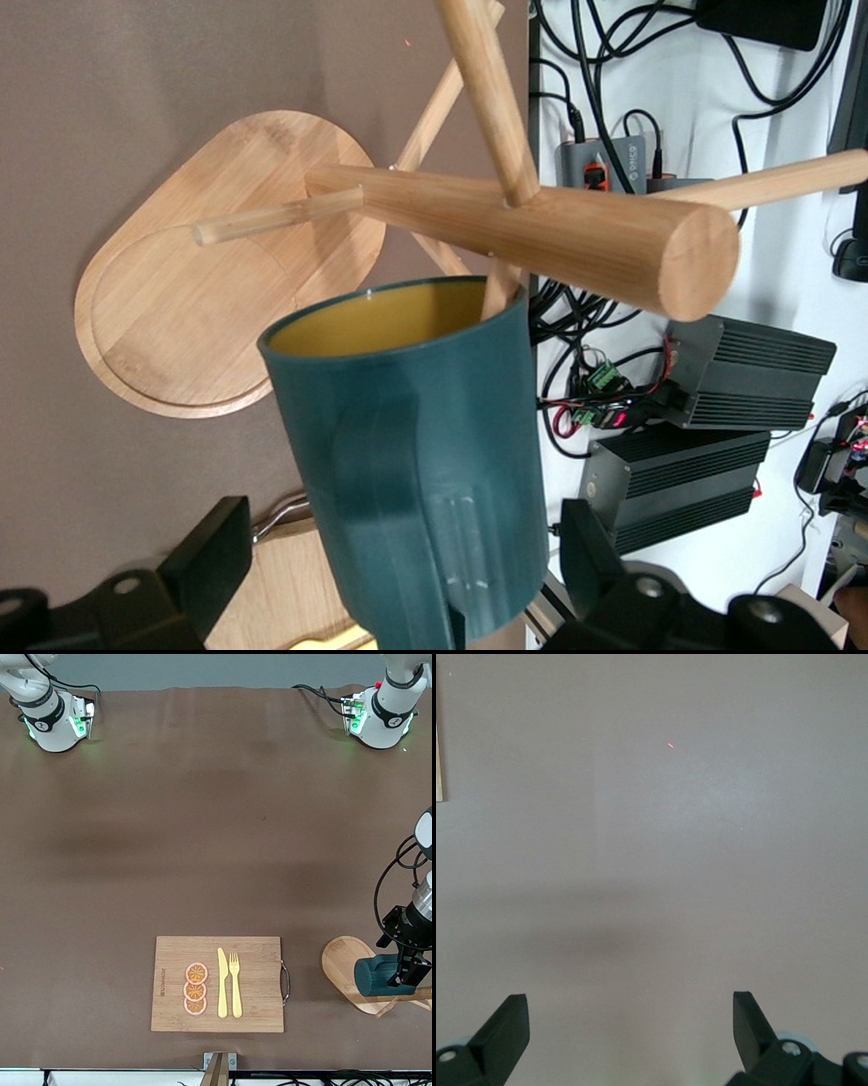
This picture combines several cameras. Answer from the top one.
gripper aim correction toward the thick post at 543,224 (cm; count right and up as positive) ... (+3.6, +9.1)
